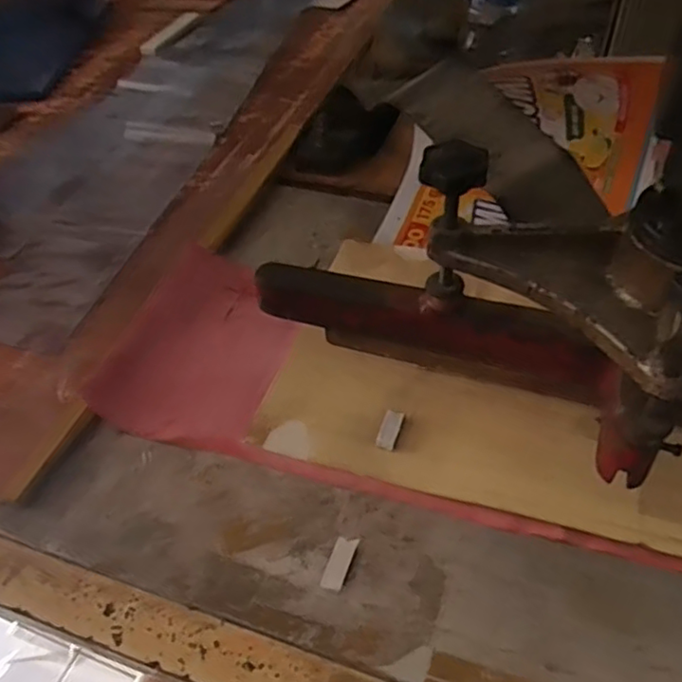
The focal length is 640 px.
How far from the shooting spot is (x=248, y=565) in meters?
0.378

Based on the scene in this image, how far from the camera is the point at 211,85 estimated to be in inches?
30.22

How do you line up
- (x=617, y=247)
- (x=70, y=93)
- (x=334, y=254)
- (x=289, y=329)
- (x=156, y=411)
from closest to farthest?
(x=617, y=247)
(x=156, y=411)
(x=289, y=329)
(x=334, y=254)
(x=70, y=93)

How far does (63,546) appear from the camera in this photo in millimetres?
387

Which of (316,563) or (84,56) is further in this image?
(84,56)

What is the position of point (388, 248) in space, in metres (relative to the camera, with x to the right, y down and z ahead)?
(0.043, -0.083, 0.574)

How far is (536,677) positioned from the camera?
325 millimetres

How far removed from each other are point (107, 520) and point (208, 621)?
0.093 m

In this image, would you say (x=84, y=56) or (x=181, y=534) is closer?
(x=181, y=534)

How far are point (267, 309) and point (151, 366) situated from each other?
0.105 meters

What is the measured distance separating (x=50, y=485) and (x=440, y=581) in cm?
25.9

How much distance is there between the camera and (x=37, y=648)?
48.57 inches

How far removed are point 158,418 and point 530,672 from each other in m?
0.289

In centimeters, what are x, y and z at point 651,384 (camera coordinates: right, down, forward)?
(14.2, 2.0, 29.1)

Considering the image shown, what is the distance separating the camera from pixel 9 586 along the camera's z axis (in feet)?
1.234

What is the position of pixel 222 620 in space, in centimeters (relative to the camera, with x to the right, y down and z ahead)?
(-6.7, 15.9, 36.0)

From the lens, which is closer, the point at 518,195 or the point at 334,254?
the point at 518,195

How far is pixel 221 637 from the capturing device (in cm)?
35.5

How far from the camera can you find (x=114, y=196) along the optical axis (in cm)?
70.5

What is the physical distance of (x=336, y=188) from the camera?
64.4cm

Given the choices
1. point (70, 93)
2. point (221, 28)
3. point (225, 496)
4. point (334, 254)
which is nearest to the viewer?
point (225, 496)

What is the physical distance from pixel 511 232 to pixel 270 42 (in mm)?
704

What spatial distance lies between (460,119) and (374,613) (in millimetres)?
316
